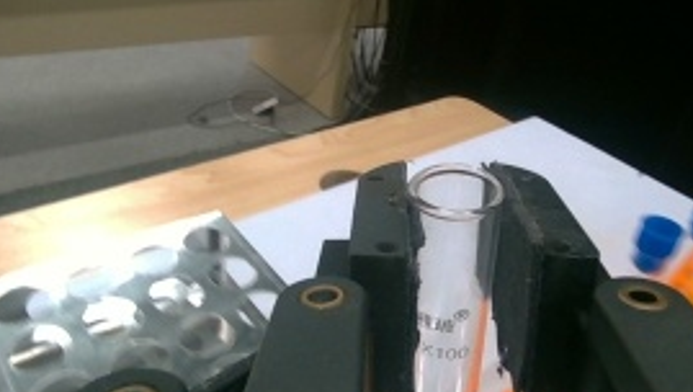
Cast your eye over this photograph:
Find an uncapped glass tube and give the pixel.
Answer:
(452, 282)

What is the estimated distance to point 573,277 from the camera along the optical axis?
7.6 cm

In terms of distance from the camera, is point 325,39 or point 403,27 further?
point 325,39

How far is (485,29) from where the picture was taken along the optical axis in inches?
54.58

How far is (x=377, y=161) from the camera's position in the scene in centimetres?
50.7

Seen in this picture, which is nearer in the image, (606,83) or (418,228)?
(418,228)

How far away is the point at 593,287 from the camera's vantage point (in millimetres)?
76

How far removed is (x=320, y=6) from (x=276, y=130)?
423 millimetres

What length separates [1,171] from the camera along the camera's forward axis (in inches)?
61.10

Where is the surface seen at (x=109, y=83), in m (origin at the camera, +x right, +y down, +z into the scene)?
(-0.832, -0.396, 2.049)

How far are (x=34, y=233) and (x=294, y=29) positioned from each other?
148.6 centimetres

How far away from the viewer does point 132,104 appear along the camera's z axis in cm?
194.3

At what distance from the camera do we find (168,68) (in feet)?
7.276

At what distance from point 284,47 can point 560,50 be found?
1.130 m

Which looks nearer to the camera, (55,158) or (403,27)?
(403,27)

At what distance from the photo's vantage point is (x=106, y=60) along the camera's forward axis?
217.4cm

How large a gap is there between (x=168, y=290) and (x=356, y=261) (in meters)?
0.157

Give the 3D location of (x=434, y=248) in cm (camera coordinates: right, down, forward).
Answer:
(1.4, 0.8, 8.8)
